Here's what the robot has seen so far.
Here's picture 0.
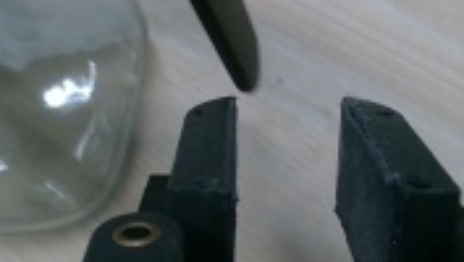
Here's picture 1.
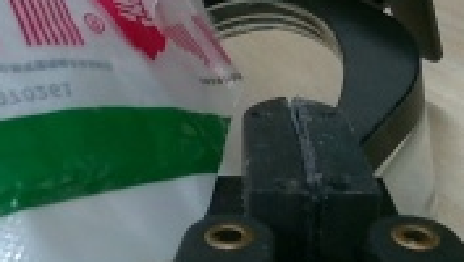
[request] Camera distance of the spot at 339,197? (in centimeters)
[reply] approximately 7.6 cm
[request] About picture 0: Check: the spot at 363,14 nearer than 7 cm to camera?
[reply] no
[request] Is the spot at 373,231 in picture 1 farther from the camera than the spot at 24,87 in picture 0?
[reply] no
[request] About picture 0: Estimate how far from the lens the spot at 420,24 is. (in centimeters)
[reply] approximately 15.3 cm
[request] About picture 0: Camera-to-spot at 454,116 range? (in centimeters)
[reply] approximately 13.8 cm
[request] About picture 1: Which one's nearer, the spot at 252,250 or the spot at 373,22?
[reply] the spot at 252,250
